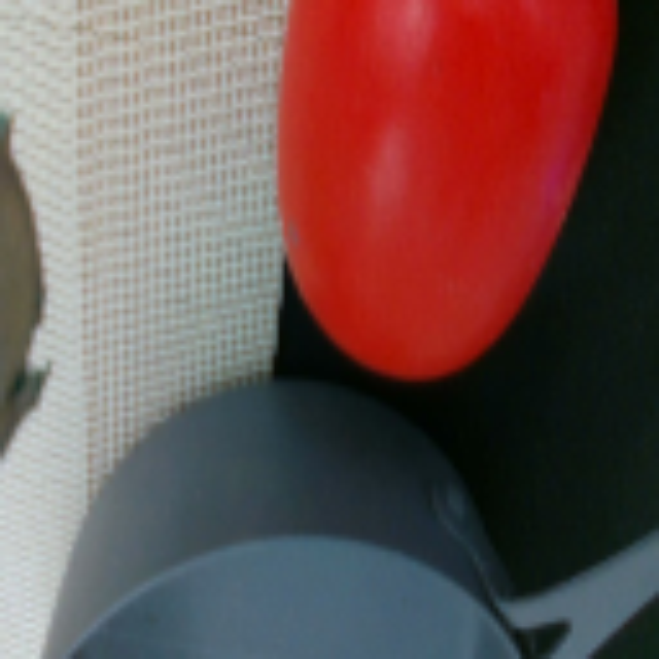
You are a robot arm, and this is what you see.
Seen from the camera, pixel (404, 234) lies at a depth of 9 cm.
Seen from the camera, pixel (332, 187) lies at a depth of 9 cm.
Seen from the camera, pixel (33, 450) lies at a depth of 15 cm.
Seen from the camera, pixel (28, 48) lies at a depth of 12 cm.
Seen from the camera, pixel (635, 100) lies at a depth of 12 cm.
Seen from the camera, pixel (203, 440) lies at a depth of 13 cm.
